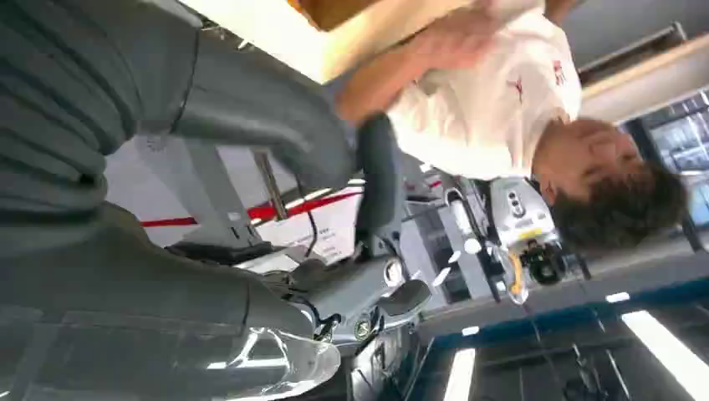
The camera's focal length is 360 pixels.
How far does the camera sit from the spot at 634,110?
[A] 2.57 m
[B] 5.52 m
[A] 2.57 m
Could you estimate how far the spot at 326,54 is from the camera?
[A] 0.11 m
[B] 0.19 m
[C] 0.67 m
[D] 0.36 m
[C] 0.67 m
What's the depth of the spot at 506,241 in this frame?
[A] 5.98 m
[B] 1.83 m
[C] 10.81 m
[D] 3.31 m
[B] 1.83 m
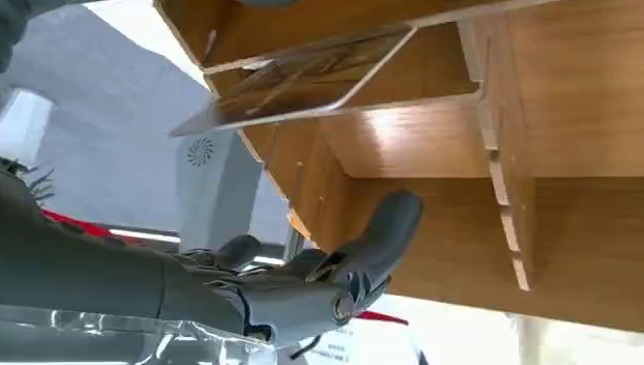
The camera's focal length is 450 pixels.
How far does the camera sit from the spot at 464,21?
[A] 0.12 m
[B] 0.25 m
[A] 0.12 m
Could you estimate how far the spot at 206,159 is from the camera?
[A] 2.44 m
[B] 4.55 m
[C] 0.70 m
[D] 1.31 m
[D] 1.31 m
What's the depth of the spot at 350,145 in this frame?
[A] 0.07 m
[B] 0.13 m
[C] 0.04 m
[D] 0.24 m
[D] 0.24 m
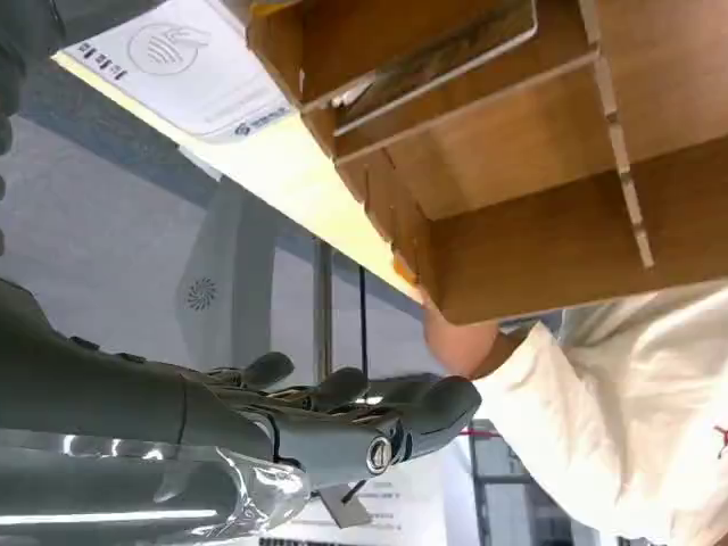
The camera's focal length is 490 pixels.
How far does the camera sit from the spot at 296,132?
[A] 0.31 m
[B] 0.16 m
[A] 0.31 m
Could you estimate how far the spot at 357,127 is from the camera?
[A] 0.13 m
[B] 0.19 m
[B] 0.19 m
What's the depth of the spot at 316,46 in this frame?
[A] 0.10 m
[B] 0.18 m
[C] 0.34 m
[B] 0.18 m
